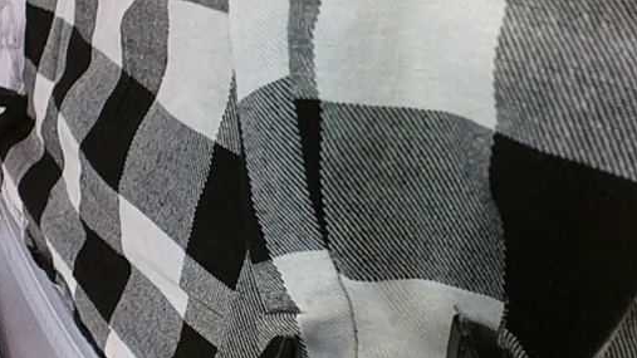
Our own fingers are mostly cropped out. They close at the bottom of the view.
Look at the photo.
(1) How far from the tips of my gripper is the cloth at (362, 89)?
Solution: 0.062 m.
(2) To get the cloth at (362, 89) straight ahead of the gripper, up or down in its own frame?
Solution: Up.
